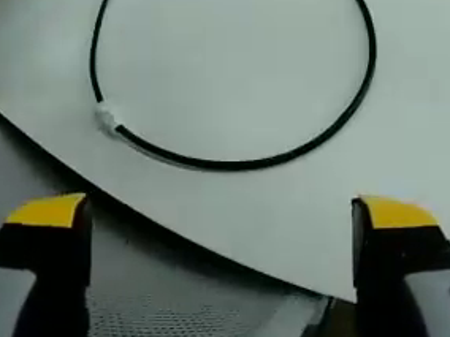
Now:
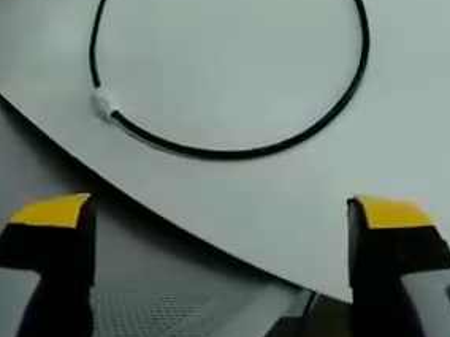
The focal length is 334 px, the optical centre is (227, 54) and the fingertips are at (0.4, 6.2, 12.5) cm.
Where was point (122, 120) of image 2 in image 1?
[127, 134]
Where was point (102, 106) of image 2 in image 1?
[105, 120]
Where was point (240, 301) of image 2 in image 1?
[261, 314]
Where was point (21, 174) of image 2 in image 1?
[20, 190]
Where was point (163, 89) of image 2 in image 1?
[168, 101]
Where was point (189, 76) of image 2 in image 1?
[193, 87]
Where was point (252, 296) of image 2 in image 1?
[274, 308]
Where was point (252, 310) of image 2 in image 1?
[276, 323]
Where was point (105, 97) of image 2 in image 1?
[108, 111]
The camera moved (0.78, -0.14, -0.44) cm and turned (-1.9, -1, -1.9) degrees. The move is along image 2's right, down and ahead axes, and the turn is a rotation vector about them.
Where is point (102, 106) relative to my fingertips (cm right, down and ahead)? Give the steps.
Same point in image 1: (105, 120)
Lens distortion: small
Without the rotation = (105, 120) rotated by (1.9, 1, 1.9) degrees = (110, 104)
Shift in x = 110 - 102 = 8 px, too small to triangulate
Depth by eye ≈ 28.0 cm
Right of the camera ≈ -11.2 cm
Down from the camera ≈ 4.7 cm
From the fingertips = (right, down, depth) - fingertips = (-11.2, 4.7, 28.0) - (0.4, 6.2, 12.5) = (-11.6, -1.5, 15.5) cm
Is that point where the fingertips would close? no
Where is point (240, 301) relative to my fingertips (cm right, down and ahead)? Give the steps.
Same point in image 1: (261, 314)
Lens distortion: too large to triangulate
Depth by eye ≈ 15.9 cm
Right of the camera ≈ 0.7 cm
Down from the camera ≈ 14.8 cm
From the fingertips = (right, down, depth) - fingertips = (0.7, 14.8, 15.9) - (0.4, 6.2, 12.5) = (0.3, 8.6, 3.4) cm
Is that point where the fingertips would close? no
